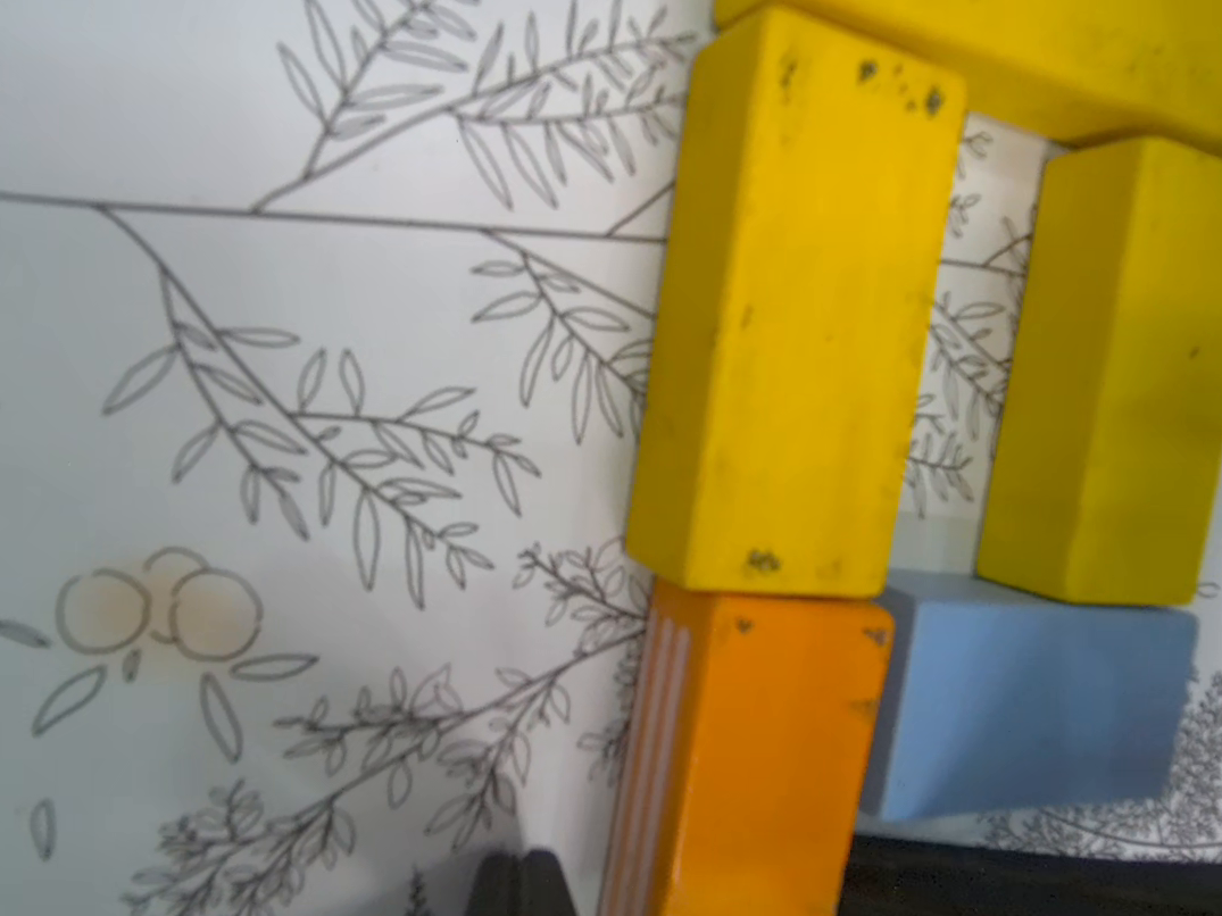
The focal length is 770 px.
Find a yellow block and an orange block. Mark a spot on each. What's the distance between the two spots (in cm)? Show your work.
Yellow block: pixel (789, 307), depth ≈ 8.4 cm
Orange block: pixel (741, 840), depth ≈ 8.9 cm
Difference in the image plane ≈ 5.7 cm
Depth difference = 8.9 - 8.4 = 0.5 cm
Straight-line distance = √(difference in the image plane² + depth difference²) = √(5.7² + 0.5²) = 5.7 cm
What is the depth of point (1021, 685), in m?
0.10
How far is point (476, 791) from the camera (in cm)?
9.4
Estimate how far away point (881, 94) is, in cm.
8.4
